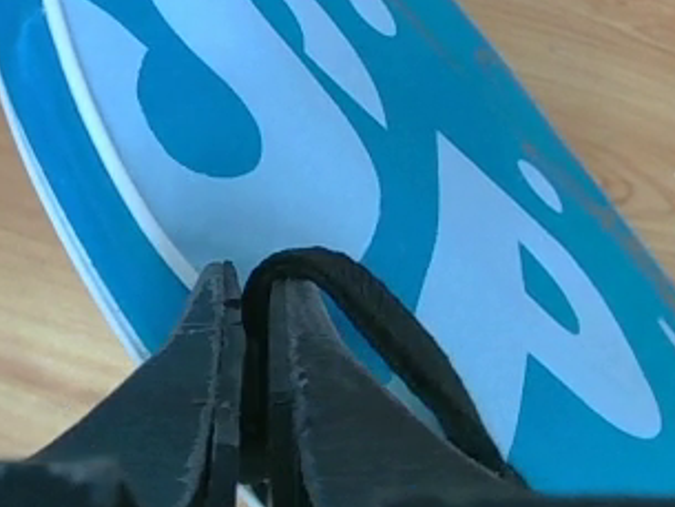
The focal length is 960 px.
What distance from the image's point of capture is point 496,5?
14.48 inches

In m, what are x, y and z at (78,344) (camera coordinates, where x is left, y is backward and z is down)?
(0.098, -0.356, 0.034)

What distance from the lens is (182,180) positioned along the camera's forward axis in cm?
15.5

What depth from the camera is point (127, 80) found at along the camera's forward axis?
0.157 meters

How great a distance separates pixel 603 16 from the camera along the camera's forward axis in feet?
1.224

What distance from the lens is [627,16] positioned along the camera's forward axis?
1.227ft

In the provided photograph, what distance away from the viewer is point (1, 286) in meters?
0.352

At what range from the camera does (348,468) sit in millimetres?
78

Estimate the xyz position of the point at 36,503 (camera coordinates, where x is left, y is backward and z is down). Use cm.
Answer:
(1.1, -3.4, 0.9)

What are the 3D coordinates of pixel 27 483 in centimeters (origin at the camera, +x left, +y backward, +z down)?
(1.1, -3.4, 0.8)

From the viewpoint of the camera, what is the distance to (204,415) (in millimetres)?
89

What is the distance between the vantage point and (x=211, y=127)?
0.167m
